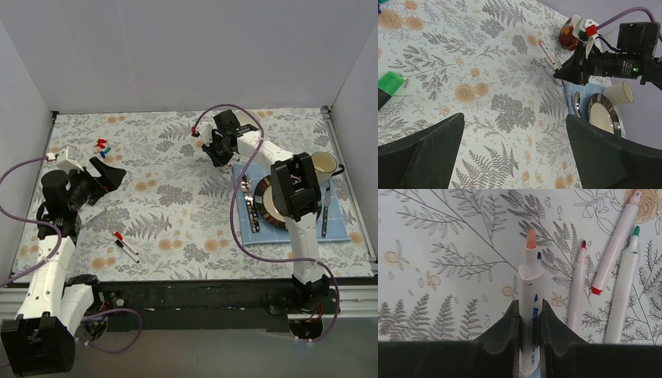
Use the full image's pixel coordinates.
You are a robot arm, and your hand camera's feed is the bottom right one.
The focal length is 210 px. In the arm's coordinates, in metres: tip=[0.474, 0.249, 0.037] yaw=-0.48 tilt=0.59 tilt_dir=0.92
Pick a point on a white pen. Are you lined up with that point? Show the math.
White pen: pixel (532, 280)
Spot straight below the gripper: (531, 304)
Gap right in the picture ~ -0.004 m
Gap up in the picture ~ 0.032 m
Picture right, in the arm's axes = (cos(yaw), sin(yaw)) = (cos(-0.48), sin(-0.48)) = (0.887, -0.462)
Picture up, in the arm's axes = (-sin(yaw), cos(yaw)) = (0.462, 0.887)
Move = gap right * picture right + gap up * picture up = -0.004 * (0.887, -0.462) + 0.032 * (0.462, 0.887) = (0.011, 0.030) m
New position = tip + move = (0.474, 0.249) + (0.011, 0.030) = (0.485, 0.279) m
Length of the move = sqrt(0.011**2 + 0.030**2) = 0.032 m
Lined up (within 0.02 m)? 0.032 >= 0.02, so no
